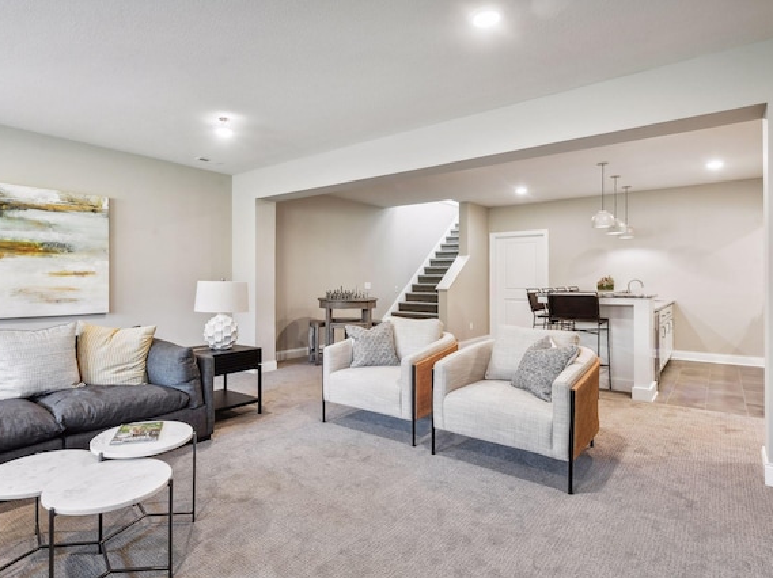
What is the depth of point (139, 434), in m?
2.248
